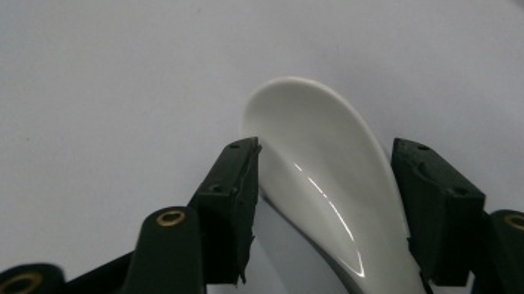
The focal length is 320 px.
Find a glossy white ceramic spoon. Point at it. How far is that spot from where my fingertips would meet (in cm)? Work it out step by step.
Where the fingertips would meet: at (317, 157), depth ~ 11.2 cm
Glossy white ceramic spoon: at (325, 174), depth ~ 9.3 cm
Ahead = object depth - fingertip depth = 9.3 - 11.2 = -1.9 cm
Right of the fingertips ~ 0.1 cm
Down from the fingertips ~ 0.4 cm
Total distance = sqrt(ahead**2 + right**2 + down**2) = sqrt((-1.9)**2 + 0.1**2 + 0.4**2) = 1.9 cm
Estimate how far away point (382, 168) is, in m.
0.088
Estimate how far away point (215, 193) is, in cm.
6.7
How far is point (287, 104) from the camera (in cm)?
10.0
